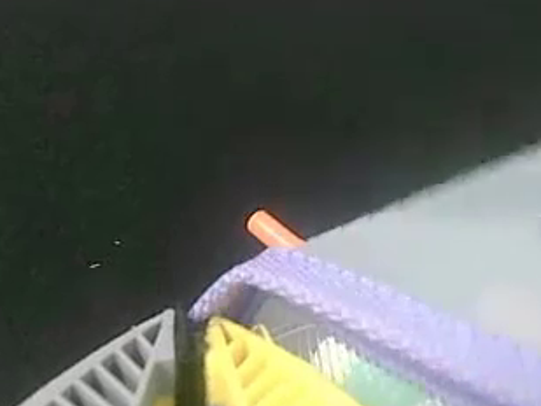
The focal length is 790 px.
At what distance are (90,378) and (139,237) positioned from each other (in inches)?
7.55

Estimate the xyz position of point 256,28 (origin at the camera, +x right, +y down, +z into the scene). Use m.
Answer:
(-0.007, -0.084, 0.383)

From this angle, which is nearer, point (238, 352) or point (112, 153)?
point (238, 352)

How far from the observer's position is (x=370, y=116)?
33.1 centimetres

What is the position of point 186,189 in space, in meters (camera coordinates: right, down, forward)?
(-0.034, -0.005, 0.319)

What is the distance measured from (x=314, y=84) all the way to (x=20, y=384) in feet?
0.57

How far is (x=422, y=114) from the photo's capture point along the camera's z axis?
0.33 m

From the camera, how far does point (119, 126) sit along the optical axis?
1.154 feet

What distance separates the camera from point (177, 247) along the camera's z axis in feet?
0.98

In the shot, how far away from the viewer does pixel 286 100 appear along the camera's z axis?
1.135ft

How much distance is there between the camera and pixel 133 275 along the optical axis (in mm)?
294

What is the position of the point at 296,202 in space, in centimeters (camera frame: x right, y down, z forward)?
(1.0, 0.0, 30.5)

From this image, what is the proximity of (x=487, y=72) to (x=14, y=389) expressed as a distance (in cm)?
22.4

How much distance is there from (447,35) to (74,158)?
17.4cm

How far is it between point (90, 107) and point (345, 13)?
0.13 m

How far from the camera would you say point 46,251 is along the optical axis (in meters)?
0.31

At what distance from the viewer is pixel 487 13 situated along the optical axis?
0.36 m

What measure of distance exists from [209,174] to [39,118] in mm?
95

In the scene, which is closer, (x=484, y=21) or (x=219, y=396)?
(x=219, y=396)

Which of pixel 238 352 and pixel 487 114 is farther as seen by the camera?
pixel 487 114

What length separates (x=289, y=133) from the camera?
0.33m
